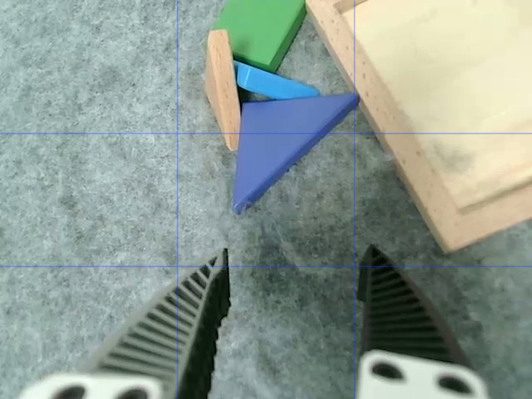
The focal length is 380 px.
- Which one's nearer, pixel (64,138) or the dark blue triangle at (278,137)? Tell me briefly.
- Going with the dark blue triangle at (278,137).
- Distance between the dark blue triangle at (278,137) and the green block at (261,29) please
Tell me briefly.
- roughly 1.9 inches
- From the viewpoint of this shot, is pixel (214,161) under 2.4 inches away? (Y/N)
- N
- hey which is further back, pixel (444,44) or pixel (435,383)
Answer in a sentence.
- Pixel (444,44) is further away.
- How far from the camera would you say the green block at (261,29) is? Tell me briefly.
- Estimated at 5.9 inches.
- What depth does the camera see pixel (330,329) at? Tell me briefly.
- Roughly 5.0 inches.
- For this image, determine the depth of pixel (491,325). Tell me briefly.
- Somewhere near 4.5 inches.
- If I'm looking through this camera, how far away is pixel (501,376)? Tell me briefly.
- 4.4 inches.
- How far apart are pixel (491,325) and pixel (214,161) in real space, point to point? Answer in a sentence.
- They're about 4.3 inches apart.
